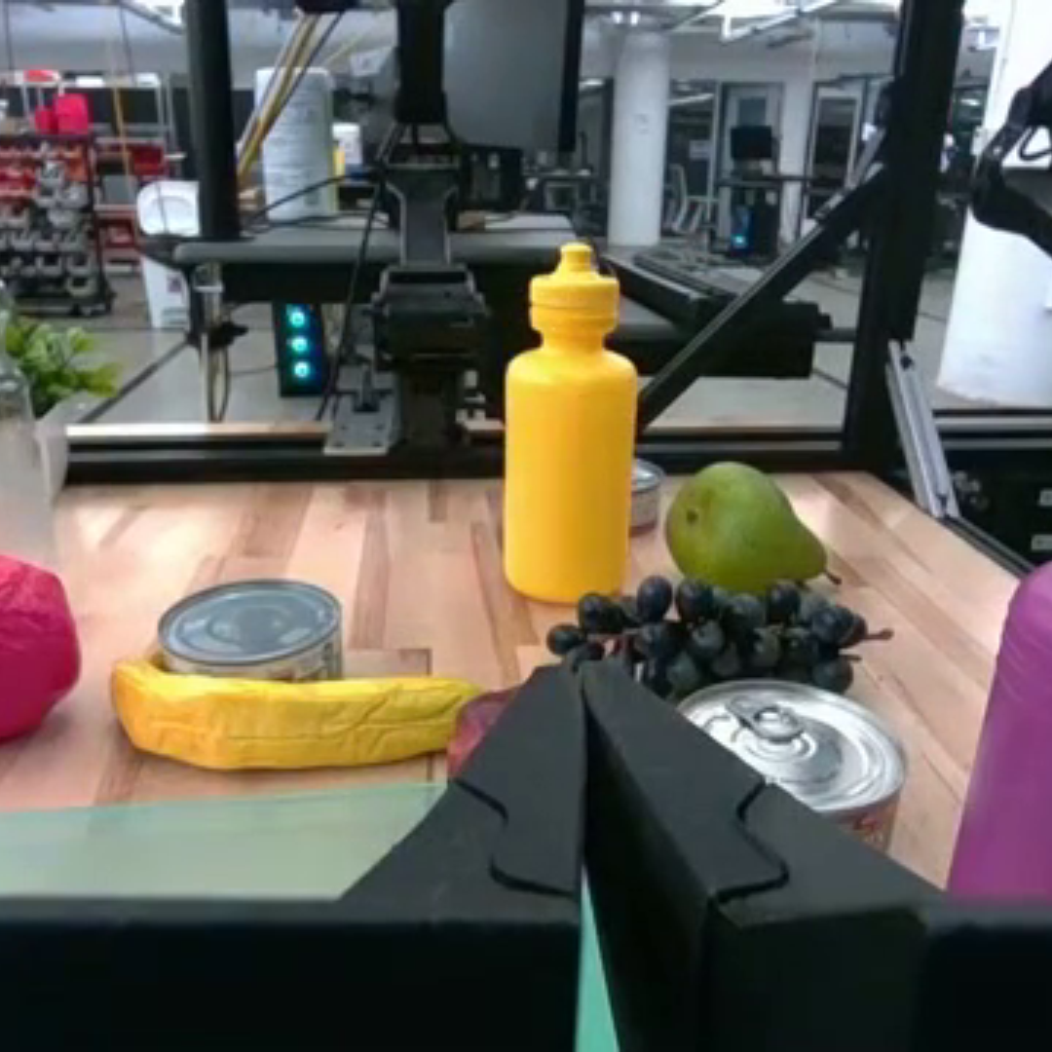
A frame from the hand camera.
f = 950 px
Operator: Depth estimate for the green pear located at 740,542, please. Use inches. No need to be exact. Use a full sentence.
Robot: In this image, the depth of the green pear located at 740,542 is roughly 21 in.
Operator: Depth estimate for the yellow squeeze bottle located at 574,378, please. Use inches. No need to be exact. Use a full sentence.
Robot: In this image, the depth of the yellow squeeze bottle located at 574,378 is roughly 19 in.
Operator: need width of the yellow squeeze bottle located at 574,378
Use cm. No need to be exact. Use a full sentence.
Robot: The true width of the yellow squeeze bottle located at 574,378 is 7 cm.
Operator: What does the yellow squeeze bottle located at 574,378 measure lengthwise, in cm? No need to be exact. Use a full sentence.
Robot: The true length of the yellow squeeze bottle located at 574,378, not its pixel size, is 20 cm.
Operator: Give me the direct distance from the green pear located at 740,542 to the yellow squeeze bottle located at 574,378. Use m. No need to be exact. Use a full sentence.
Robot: The distance from the green pear located at 740,542 to the yellow squeeze bottle located at 574,378 is 0.13 m.
